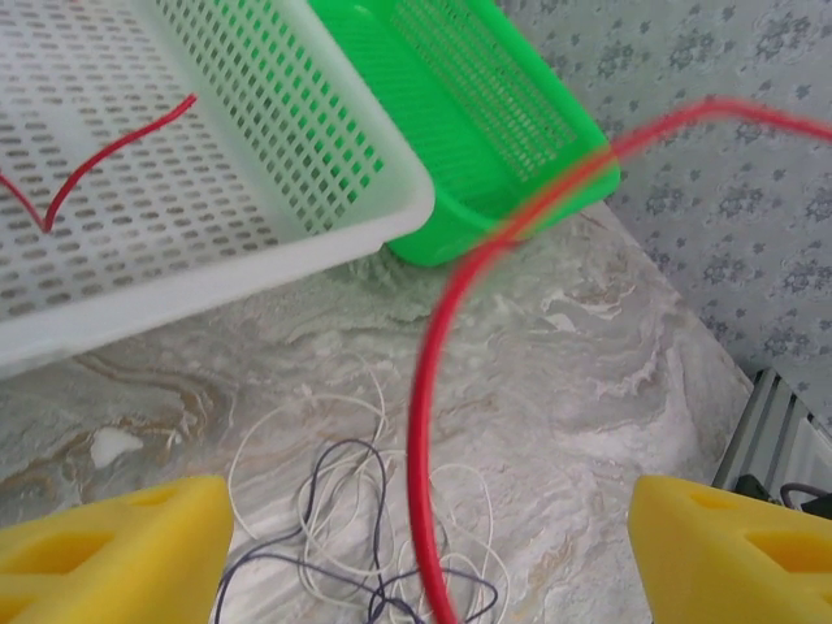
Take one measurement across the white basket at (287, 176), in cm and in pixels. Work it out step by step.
Real size ≈ 22.7 cm
Edges: (21, 187), (432, 187)
Apparent size = 432 - 21 = 411 px
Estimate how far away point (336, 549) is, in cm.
27.3
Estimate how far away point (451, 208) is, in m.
0.31
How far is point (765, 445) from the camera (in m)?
0.54
